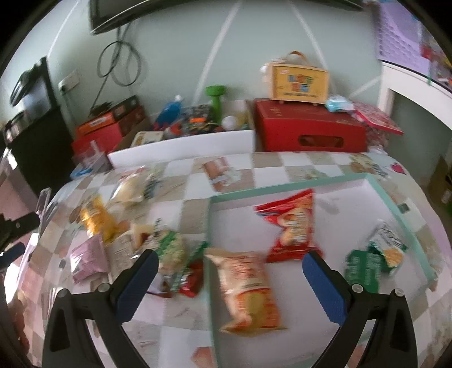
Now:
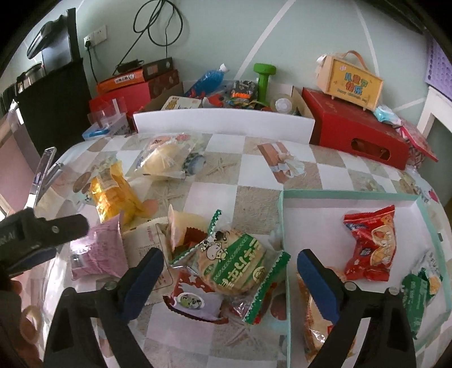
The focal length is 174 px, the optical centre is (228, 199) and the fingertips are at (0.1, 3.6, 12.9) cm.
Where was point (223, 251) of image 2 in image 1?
[157, 243]
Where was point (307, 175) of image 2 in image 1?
[242, 181]
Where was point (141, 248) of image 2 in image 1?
[117, 252]
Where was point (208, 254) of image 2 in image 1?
[148, 246]
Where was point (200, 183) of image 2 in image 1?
[157, 203]
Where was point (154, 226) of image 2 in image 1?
[123, 236]
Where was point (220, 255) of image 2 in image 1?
[155, 246]
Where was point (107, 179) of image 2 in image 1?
[91, 208]
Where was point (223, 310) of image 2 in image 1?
[166, 287]
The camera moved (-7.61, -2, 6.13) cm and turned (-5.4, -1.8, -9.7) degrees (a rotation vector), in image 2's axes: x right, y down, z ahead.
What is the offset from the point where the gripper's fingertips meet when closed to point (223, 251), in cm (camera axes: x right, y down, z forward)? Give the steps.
Same point in image 1: (157, 243)
Lens distortion: too large to triangulate
Estimated depth ≈ 12.5 cm
Right of the camera = (x - centre x) × depth / focal length = (223 - 228) × 12.5 / 174 = -0.4 cm
Down from the camera = (y - centre y) × depth / focal length = (251 - 199) × 12.5 / 174 = 3.7 cm
From the fingertips = (right, down, depth) - fingertips = (-0.4, 3.7, 12.5) - (0.1, 3.6, 12.9) = (-0.5, 0.1, -0.4) cm
Between the fingers? yes
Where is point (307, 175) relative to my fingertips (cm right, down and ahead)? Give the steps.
Same point in image 1: (242, 181)
Lens distortion: too large to triangulate
Estimated depth ≈ 23.9 cm
Right of the camera ≈ 11.7 cm
Down from the camera ≈ -3.5 cm
From the fingertips = (right, down, depth) - fingertips = (11.7, -3.5, 23.9) - (0.1, 3.6, 12.9) = (11.6, -7.1, 11.0) cm
Between the fingers? no
